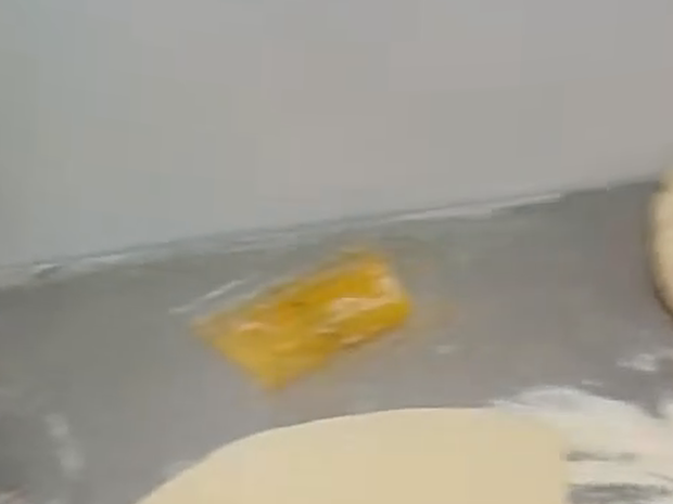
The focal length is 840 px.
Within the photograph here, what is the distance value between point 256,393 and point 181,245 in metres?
0.204

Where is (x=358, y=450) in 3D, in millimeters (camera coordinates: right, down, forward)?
(17, 157, 651)

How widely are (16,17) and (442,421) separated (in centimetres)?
67.2

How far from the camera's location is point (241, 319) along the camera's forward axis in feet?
2.434

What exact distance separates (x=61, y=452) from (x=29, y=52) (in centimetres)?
53.4

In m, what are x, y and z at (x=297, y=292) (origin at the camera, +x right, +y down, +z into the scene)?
(-0.036, 0.038, 0.760)

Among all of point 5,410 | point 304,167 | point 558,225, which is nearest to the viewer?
point 5,410

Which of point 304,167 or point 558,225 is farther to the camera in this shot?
point 304,167

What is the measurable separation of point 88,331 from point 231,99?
0.451m

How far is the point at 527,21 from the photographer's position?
3.514ft

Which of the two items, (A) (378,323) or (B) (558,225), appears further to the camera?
(B) (558,225)

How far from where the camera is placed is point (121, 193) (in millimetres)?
1035

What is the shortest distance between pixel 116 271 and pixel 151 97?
0.353 metres

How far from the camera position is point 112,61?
1.049m

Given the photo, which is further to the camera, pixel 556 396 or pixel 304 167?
pixel 304 167

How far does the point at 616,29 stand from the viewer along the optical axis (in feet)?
3.342

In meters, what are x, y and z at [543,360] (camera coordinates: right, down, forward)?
(0.184, 0.099, 0.754)

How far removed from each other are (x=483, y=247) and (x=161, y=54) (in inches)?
19.34

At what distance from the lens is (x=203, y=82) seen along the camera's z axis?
107.6cm

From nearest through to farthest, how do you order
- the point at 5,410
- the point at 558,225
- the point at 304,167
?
1. the point at 5,410
2. the point at 558,225
3. the point at 304,167

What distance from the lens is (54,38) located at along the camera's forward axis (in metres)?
1.010

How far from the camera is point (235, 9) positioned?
1.086m

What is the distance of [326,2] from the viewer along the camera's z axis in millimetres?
1105
